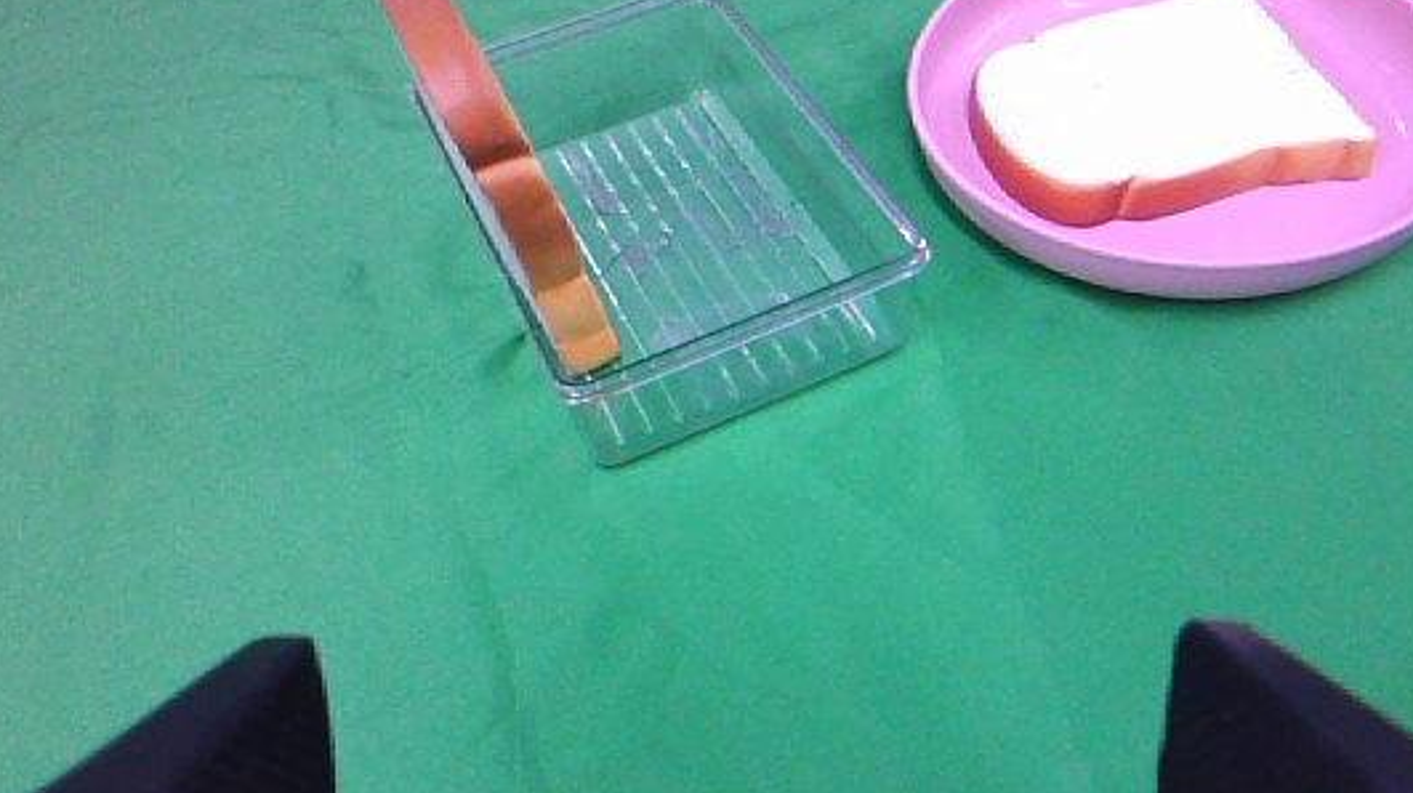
Suppose two grippers wait at opposite side edges of the image. Which one, left or right, has the shorter reach to the plate located at (x=1265, y=240)?
[A] left
[B] right
Answer:
[B]
For someone standing in front of the camera and facing it, is the plate located at (x=1265, y=240) to their right or left?
[A] left
[B] right
Answer:
[A]
